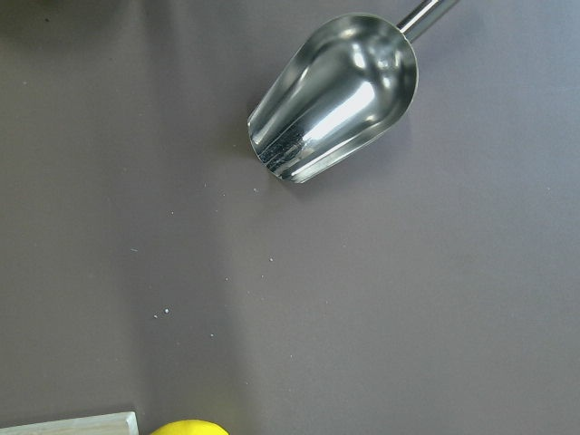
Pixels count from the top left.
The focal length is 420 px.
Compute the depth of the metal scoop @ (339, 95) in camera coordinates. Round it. 34 cm.
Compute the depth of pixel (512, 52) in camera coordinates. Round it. 37 cm.
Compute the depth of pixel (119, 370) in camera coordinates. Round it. 37 cm.
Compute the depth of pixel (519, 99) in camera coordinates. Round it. 37 cm.
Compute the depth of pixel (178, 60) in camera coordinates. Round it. 37 cm.
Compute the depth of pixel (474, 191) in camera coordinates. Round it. 37 cm.
